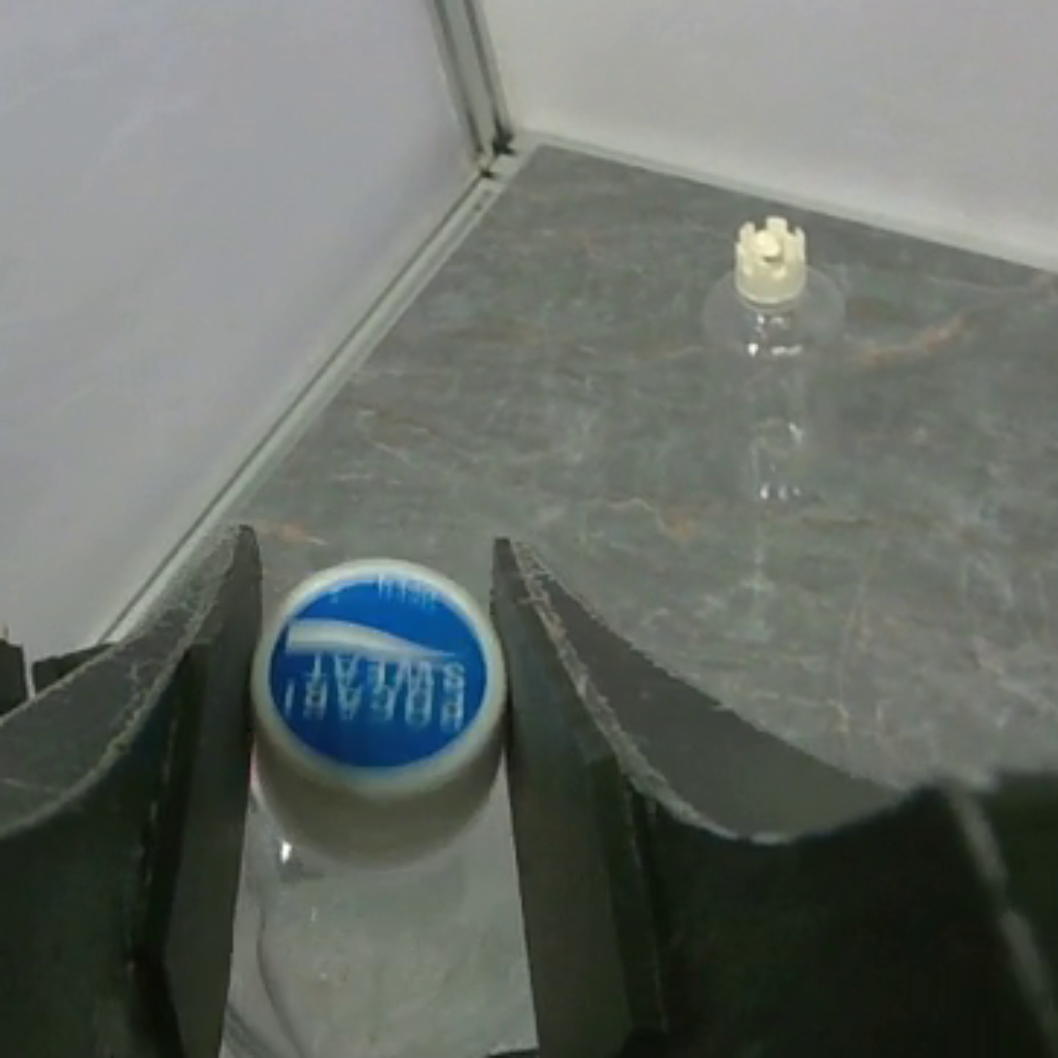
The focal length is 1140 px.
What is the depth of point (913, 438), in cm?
65.7
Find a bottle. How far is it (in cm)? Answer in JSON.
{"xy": [776, 310], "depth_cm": 55.2}
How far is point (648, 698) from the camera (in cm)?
9.2
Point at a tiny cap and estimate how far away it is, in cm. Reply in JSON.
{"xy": [380, 674], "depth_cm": 12.0}
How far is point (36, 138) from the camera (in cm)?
63.0
